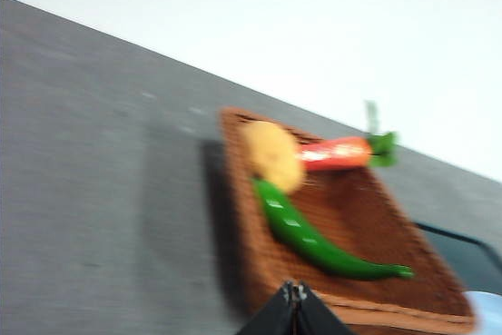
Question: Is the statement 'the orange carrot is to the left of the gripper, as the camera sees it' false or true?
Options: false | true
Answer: false

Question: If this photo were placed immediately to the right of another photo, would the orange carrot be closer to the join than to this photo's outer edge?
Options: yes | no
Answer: no

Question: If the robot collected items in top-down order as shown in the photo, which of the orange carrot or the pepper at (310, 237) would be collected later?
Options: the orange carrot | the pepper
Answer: the pepper

